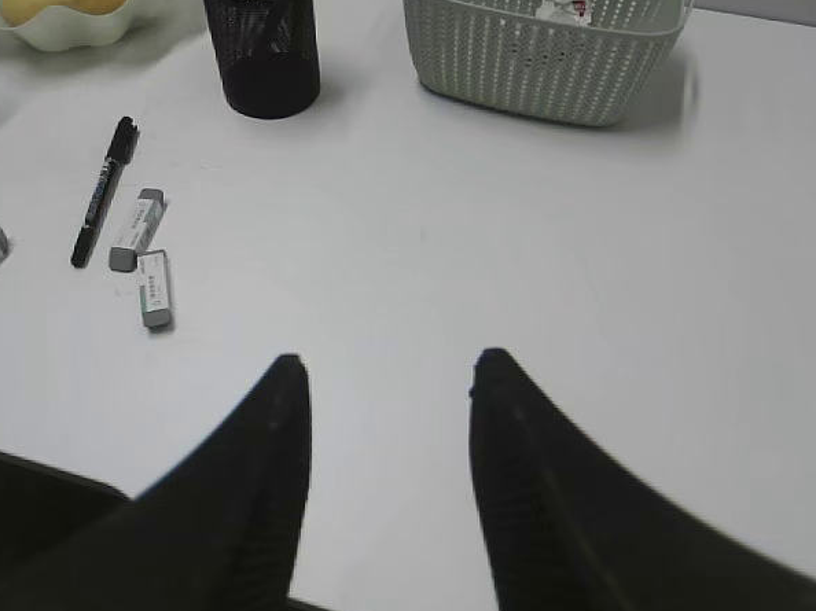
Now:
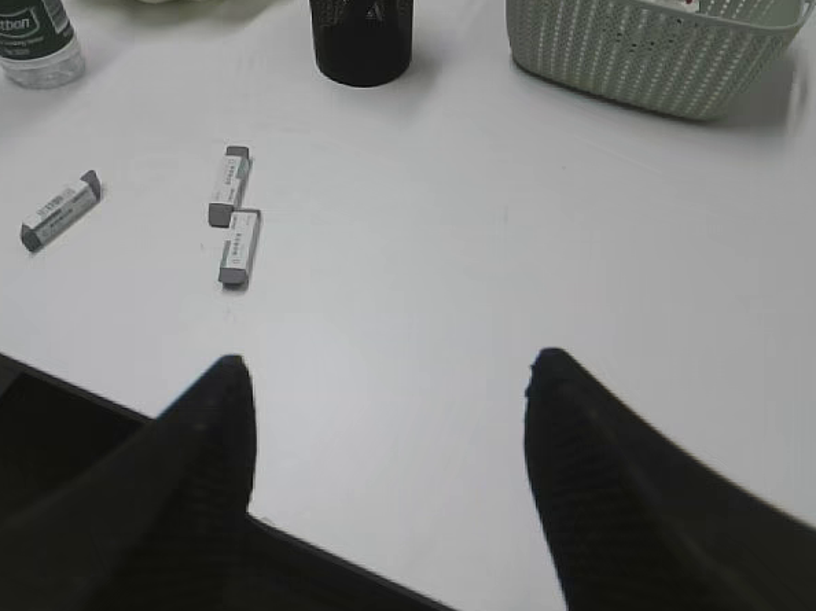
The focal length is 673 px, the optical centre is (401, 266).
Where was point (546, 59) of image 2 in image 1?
[449, 79]
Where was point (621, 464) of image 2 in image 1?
on the gripper
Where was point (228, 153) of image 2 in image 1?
[141, 196]
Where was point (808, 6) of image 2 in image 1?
[686, 9]
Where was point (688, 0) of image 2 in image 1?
[581, 13]
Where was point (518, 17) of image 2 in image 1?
[419, 40]
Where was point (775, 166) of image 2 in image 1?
[673, 164]
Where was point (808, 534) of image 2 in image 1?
on the gripper
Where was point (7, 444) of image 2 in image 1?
out of view
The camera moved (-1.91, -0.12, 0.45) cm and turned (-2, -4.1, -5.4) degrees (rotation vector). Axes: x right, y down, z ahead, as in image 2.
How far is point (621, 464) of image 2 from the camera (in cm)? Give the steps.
Match in image 1: it moves with the camera, so can't triangulate
Estimated depth ≈ 8.3 cm
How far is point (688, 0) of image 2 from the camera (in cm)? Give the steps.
Match in image 1: (581, 13)
Lens distortion: small
Without the rotation = (581, 13) rotated by (2, 4.1, 5.4) degrees = (662, 1)
Parallax in x = 662 - 688 = -26 px
Pixels from centre = 662 - 401 = 261 px
Depth = (focal length × move right - pixels from centre × move ahead) / parallax = (673 × (-1.91) - 261 × 0.45) / (-26) = (-1285.43 - 117.45) / (-26) = -1402.88 / (-26) = 54.0 cm
